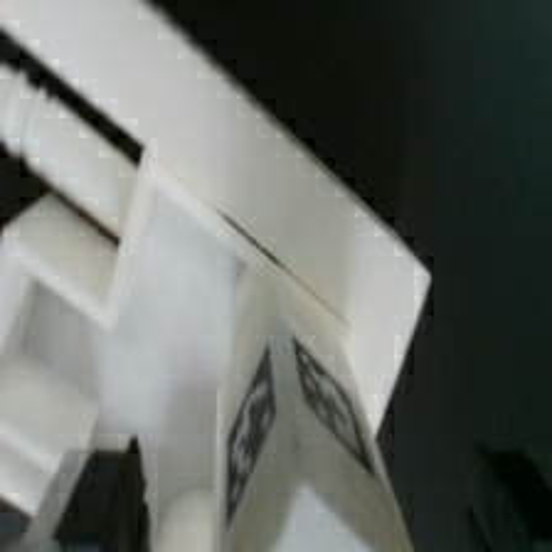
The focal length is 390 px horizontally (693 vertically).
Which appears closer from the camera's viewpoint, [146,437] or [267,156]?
[267,156]

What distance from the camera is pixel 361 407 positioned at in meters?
0.111

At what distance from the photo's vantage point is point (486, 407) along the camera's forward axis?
0.177m

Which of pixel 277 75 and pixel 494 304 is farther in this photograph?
pixel 494 304

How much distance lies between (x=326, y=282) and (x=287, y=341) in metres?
0.032

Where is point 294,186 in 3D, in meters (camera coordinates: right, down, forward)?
(0.005, -0.015, 0.122)

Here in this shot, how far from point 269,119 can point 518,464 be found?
0.082 m

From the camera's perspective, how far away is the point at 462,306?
16.7 centimetres

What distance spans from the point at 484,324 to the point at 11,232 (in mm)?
179

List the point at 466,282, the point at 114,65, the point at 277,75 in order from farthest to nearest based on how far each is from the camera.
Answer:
the point at 466,282
the point at 277,75
the point at 114,65

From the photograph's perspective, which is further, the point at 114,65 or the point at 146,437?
the point at 146,437

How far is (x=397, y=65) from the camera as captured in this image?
147 mm

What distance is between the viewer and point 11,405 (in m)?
0.132

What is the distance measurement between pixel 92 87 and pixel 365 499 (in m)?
0.096

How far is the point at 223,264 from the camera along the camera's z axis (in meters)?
0.152

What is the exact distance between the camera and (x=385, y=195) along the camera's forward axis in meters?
0.155

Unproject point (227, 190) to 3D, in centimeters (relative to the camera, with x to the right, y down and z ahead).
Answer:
(-1.6, -1.4, 12.0)

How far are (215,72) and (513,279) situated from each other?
5.30 inches

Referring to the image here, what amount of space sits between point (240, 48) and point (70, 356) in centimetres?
9.4

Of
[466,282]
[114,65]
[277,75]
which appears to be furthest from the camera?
[466,282]

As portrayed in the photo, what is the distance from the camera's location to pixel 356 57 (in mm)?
145

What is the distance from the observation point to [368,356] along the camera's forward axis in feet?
0.439

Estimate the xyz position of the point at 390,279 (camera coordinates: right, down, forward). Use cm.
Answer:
(3.7, 0.2, 13.0)
